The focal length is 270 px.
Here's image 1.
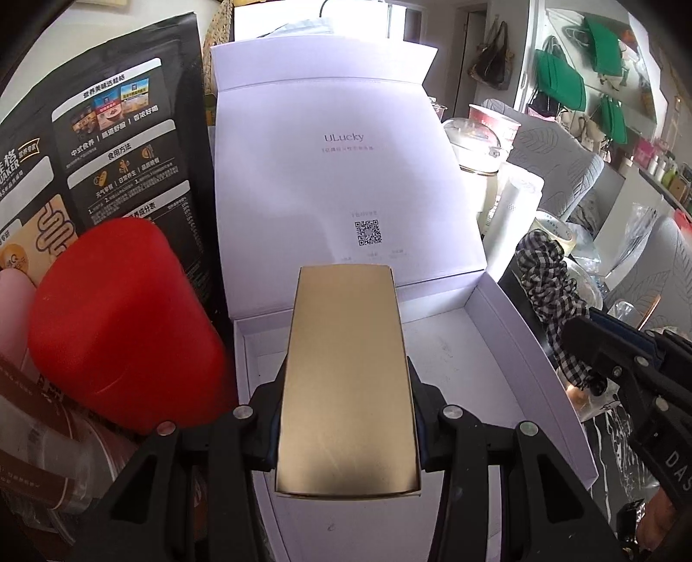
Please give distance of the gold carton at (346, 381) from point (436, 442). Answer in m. 0.036m
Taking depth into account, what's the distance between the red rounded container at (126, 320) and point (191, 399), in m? 0.064m
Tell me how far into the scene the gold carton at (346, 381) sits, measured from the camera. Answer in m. 0.087m
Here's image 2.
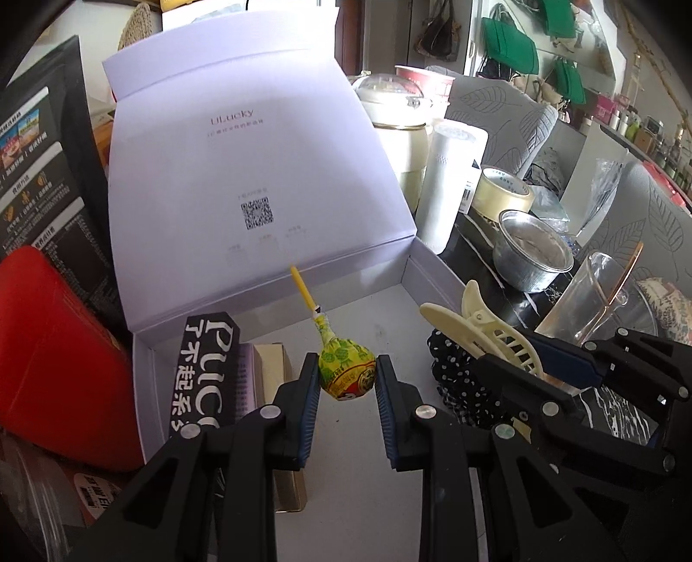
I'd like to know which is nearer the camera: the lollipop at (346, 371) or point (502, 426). Point (502, 426)
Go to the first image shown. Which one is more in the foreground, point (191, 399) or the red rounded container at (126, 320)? The red rounded container at (126, 320)
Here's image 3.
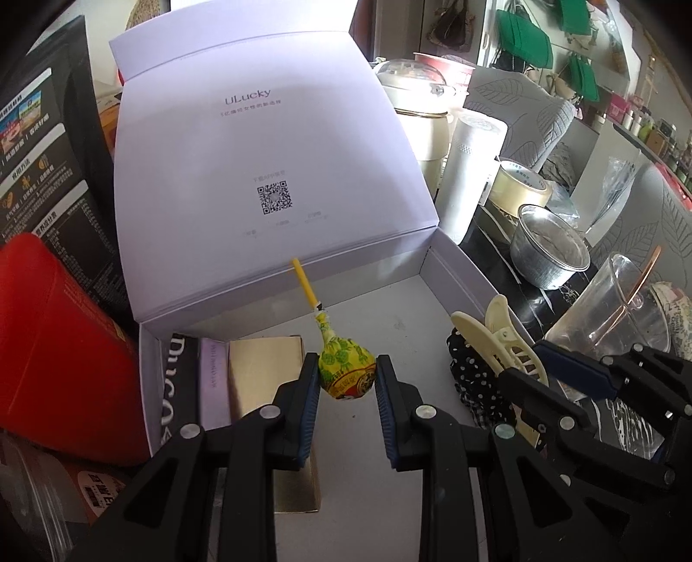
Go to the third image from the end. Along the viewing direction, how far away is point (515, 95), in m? 1.104m
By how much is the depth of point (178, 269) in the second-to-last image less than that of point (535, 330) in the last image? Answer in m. 0.056m
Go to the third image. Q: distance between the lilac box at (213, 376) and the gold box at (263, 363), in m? 0.029m
